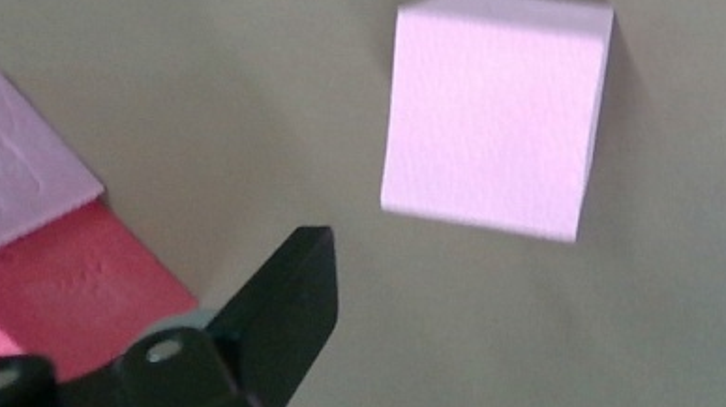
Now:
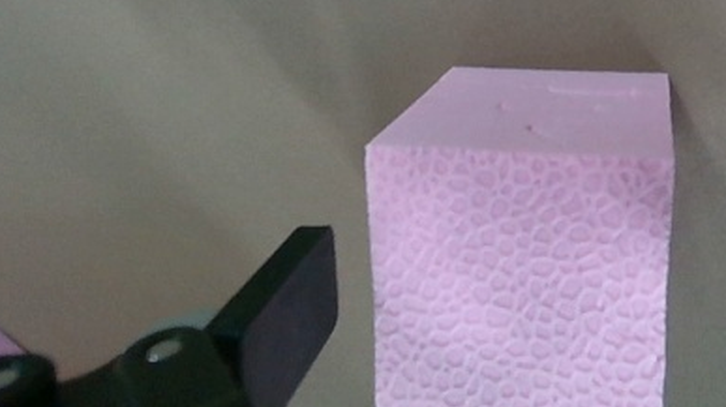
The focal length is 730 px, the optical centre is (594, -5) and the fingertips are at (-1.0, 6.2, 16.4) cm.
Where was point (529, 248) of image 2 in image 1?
[501, 93]
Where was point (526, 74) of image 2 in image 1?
out of view
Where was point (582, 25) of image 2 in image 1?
out of view
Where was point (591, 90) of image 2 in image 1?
[555, 10]
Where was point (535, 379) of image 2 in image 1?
[494, 186]
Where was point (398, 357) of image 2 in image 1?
[401, 163]
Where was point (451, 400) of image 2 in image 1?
[433, 195]
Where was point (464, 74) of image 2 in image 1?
out of view
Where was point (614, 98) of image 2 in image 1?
[571, 15]
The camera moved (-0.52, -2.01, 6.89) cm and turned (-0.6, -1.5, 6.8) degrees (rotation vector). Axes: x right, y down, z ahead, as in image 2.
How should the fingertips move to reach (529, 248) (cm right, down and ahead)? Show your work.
In image 1: (501, 93)
Lens distortion: small
Without the rotation = (501, 93) rotated by (0.6, 1.5, -6.8) degrees = (532, 94)
Shift in y = 94 - 248 = -154 px
Pixels from centre = 94 - (-5) = 99 px
Depth = (focal length * move down - pixels from centre * move ahead) / shift = (730 * (-2.01) - 99 * 6.89) / (-154) = (-1467.3 - 682.11) / (-154) = -2149.41 / (-154) = 14.0 cm
Right of the camera = (x - centre x) * depth / focal length = (529 - 594) * 14.0 / 730 = -1.2 cm
Down from the camera = (y - centre y) * depth / focal length = (248 - (-5)) * 14.0 / 730 = 4.9 cm
Offset = (right, down, depth) - fingertips = (-1.2, 4.9, 14.0) - (-1.0, 6.2, 16.4) = (-0.2, -1.3, -2.4) cm
Between the fingers? maybe
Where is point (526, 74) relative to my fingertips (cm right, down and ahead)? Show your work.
In image 1: out of view, so can't triangulate
Estimated depth: about 19.4 cm
Right of the camera = (x - centre x) * depth / focal length = (526 - 594) * 19.4 / 730 = -1.8 cm
Down from the camera = (y - centre y) * depth / focal length = (74 - (-5)) * 19.4 / 730 = 2.1 cm
Offset = (right, down, depth) - fingertips = (-1.8, 2.1, 19.4) - (-1.0, 6.2, 16.4) = (-0.8, -4.1, 3.0) cm
Between the fingers? no
